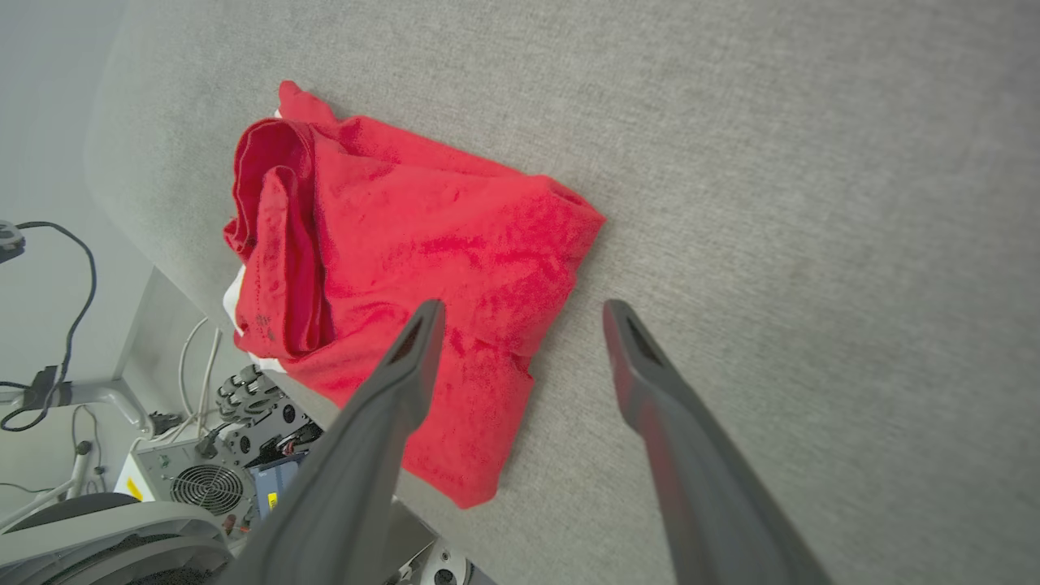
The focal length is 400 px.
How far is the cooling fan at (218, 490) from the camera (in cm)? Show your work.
Real size ≈ 12.2 cm
Endpoints: (177, 476), (241, 499)
Apparent size = √((241 - 177)² + (499 - 476)²) = 68 px
Distance = focal length × real size / apparent size = 400 × 12.2 / 68 = 71.8 cm
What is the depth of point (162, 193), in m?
0.34
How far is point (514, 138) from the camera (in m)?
0.19
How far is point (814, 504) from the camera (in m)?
0.14
